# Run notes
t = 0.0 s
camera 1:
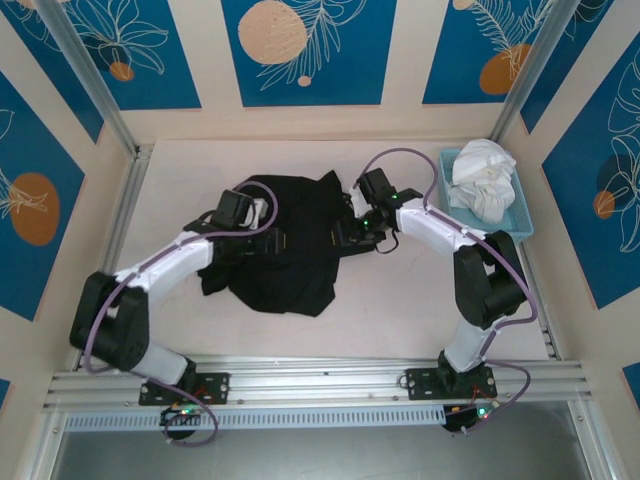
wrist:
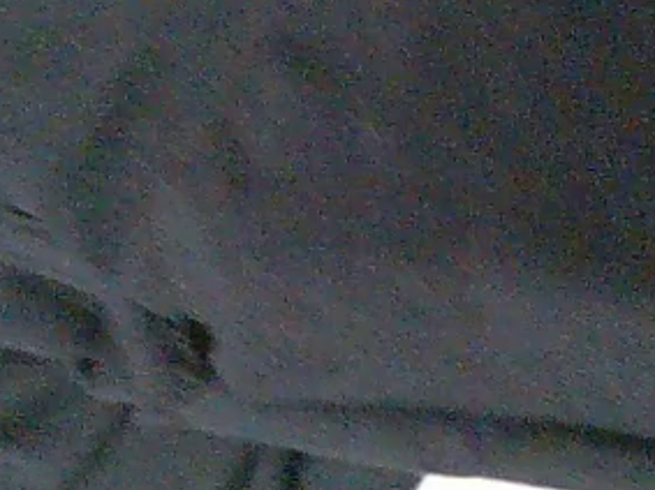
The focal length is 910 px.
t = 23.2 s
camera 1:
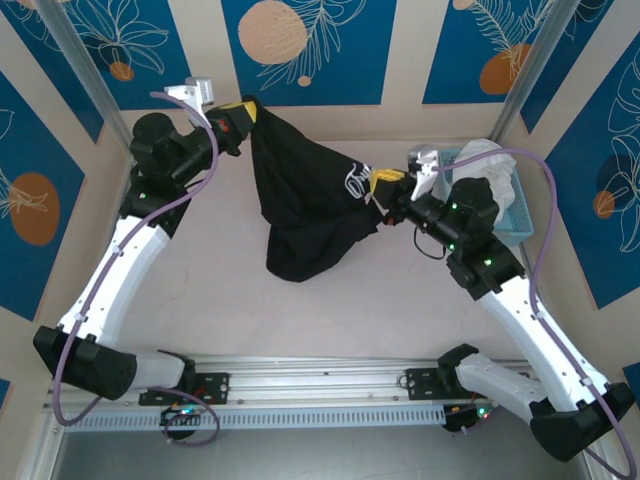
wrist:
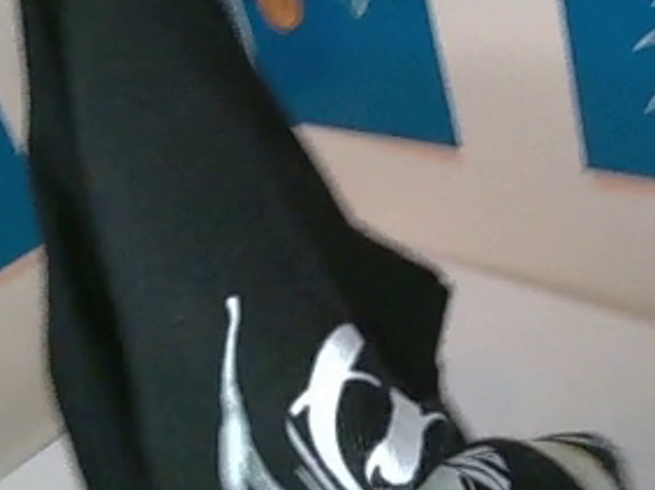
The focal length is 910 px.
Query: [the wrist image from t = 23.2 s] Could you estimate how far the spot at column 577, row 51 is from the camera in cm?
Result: 64.5
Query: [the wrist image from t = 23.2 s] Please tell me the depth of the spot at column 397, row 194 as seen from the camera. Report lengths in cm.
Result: 88.1
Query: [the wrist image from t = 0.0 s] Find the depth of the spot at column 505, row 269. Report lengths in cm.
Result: 13.7
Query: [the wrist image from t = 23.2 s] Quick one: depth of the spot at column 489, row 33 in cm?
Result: 69.5
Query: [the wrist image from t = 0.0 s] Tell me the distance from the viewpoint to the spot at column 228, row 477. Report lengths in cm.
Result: 18.7
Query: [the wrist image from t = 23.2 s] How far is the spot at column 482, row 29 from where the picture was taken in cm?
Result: 69.7
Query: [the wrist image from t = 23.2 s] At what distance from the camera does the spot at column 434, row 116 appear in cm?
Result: 78.7
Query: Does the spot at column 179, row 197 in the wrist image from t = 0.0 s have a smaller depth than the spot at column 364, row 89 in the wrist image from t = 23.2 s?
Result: Yes.
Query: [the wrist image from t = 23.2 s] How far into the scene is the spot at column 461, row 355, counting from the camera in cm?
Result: 75.0
